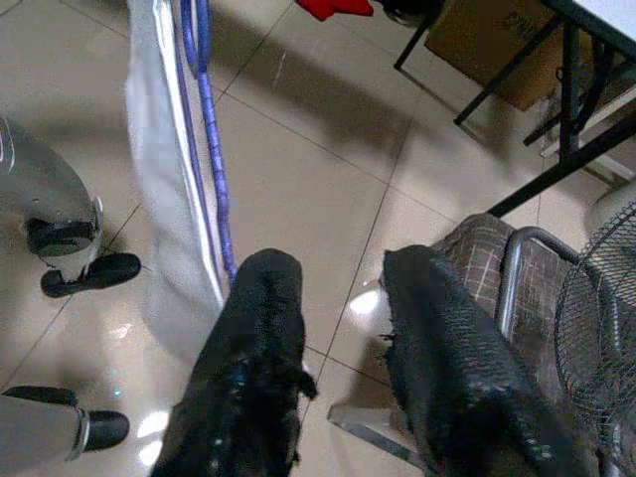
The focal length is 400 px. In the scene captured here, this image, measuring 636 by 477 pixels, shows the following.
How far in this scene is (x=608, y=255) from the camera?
609mm

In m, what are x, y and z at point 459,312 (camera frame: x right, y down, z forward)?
(0.023, 0.013, 0.066)

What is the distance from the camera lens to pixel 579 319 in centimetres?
67.3

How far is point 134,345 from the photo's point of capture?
2.571 feet

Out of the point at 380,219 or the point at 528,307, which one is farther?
the point at 380,219

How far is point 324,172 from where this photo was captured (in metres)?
1.09

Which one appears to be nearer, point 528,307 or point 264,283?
point 264,283

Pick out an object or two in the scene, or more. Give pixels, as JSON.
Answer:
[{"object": "purple bar", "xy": [220, 181]}]

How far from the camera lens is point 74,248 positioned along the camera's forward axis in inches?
21.90

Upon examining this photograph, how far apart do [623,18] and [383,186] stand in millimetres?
670

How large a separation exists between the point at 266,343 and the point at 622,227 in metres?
0.71

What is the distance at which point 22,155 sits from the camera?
40.1 centimetres

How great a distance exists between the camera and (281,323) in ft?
0.23

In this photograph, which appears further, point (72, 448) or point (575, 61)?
point (575, 61)

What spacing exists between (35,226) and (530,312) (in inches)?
28.75

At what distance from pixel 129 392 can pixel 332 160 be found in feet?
2.42

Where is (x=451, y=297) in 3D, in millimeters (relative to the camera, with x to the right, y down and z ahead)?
(23, 11, 69)

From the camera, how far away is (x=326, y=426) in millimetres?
855
